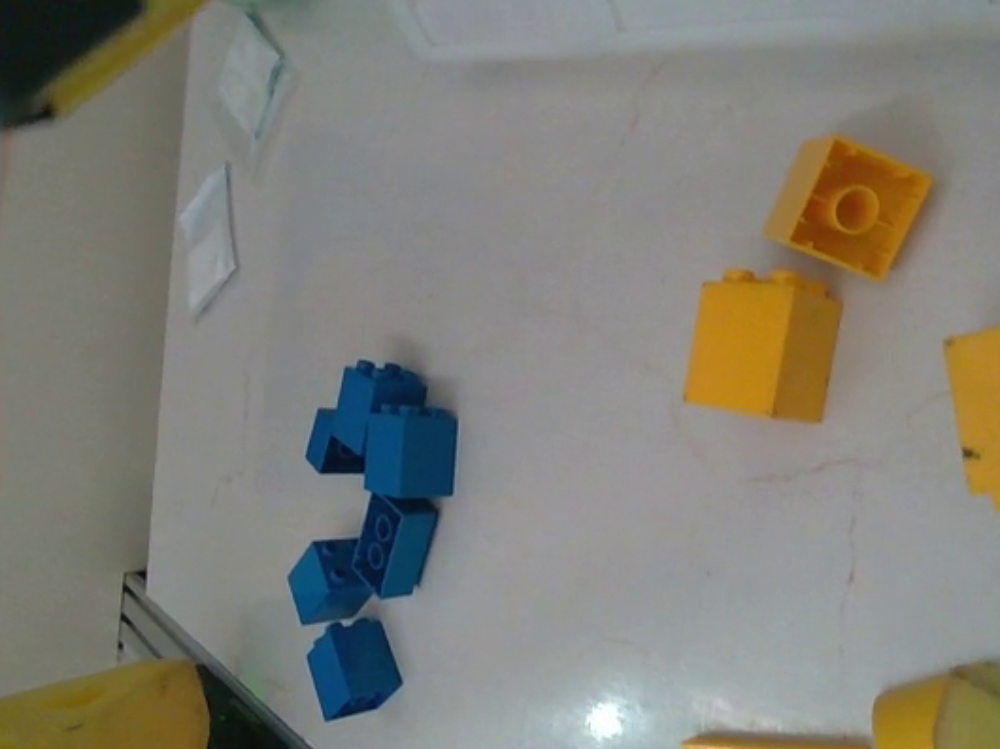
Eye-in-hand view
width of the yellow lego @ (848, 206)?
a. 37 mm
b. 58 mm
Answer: a
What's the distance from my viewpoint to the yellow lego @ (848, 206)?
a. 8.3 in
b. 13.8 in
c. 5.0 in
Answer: a
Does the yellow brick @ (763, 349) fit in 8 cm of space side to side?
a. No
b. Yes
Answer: b
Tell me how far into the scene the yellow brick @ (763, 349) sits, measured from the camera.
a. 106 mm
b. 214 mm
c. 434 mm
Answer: b
